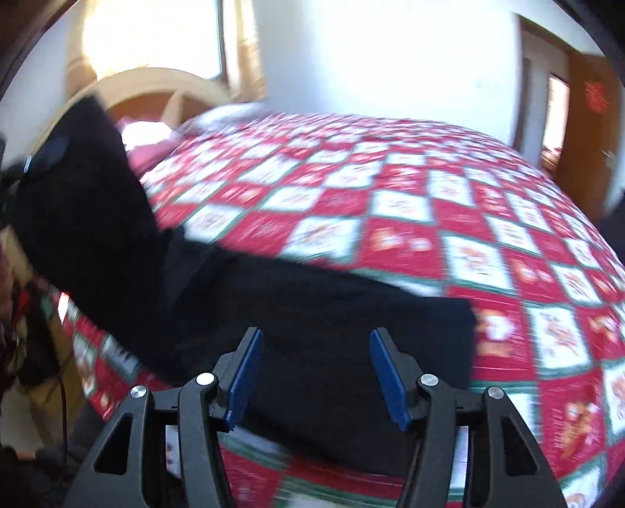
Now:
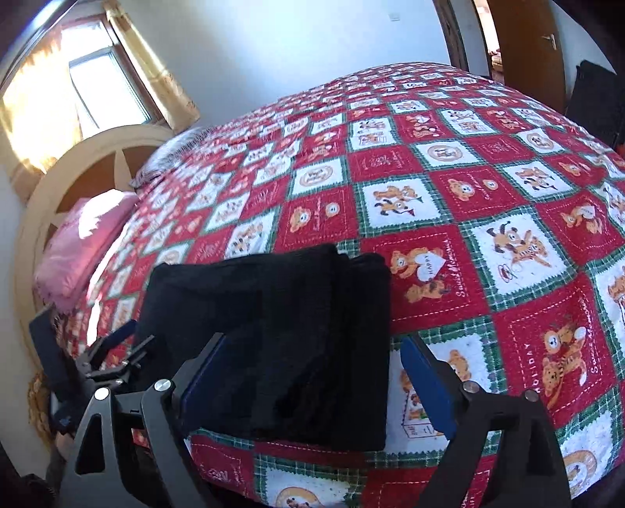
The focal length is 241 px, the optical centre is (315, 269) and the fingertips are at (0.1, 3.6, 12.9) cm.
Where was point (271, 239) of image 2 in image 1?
[351, 248]
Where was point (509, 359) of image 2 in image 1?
[546, 419]
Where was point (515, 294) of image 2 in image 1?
[555, 370]
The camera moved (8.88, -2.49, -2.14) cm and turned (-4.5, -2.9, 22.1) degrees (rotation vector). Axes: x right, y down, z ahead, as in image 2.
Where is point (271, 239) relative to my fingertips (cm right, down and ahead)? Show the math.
Same point in image 1: (351, 248)
Lens distortion: small
Corrected for the turn = (351, 248) rotated by (4.5, 2.9, -22.1) degrees = (349, 214)
Shift in x = 349 - 271 = 78 px
Pixels from centre = 349 - 315 = 34 px
Depth = (focal length * move right - pixels from centre * move ahead) / shift = (241 * 8.88 - 34 * (-2.14)) / 78 = (2140.08 - (-72.76)) / 78 = 2212.84 / 78 = 28.4 cm
Right of the camera = (x - centre x) * depth / focal length = (271 - 315) * 28.4 / 241 = -5.2 cm
Down from the camera = (y - centre y) * depth / focal length = (239 - 269) * 28.4 / 241 = -3.5 cm
From the fingertips = (right, down, depth) - fingertips = (-5.2, -3.5, 28.4) - (0.1, 3.6, 12.9) = (-5.3, -7.1, 15.5) cm
Between the fingers? no
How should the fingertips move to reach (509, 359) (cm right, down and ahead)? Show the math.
Same point in image 1: (546, 419)
Lens distortion: too large to triangulate
Depth by eye: about 11.0 cm
Right of the camera: about 12.8 cm
Down from the camera: about 5.9 cm
From the fingertips = (right, down, depth) - fingertips = (12.8, 5.9, 11.0) - (0.1, 3.6, 12.9) = (12.7, 2.3, -1.9) cm
Between the fingers? no
